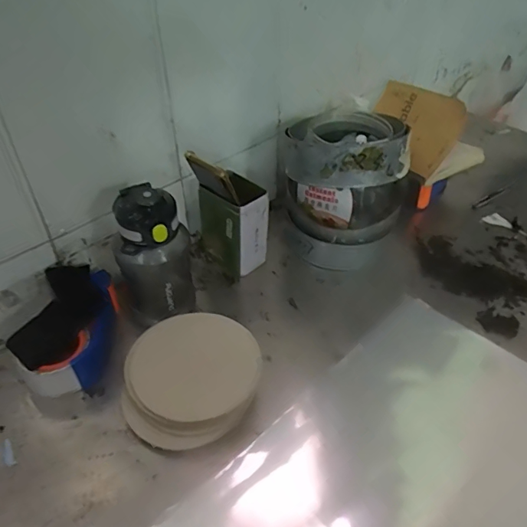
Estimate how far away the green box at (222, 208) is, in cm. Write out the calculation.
Edges: (212, 164), (235, 280)
Physical size ≈ 17.5 cm
Apparent size = sqrt((235 - 212)^2 + (280 - 164)^2) = 118 px
Focal length ≈ 480 px
Distance from the camera = focal length * physical size / apparent size = 480 * 17.5 / 118 = 71.2 cm
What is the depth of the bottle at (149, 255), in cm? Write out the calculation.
Edges: (132, 185), (174, 315)
Physical size ≈ 16.9 cm
Apparent size = sqrt((174 - 132)^2 + (315 - 185)^2) = 137 px
Distance from the camera = focal length * physical size / apparent size = 480 * 16.9 / 137 = 59.2 cm
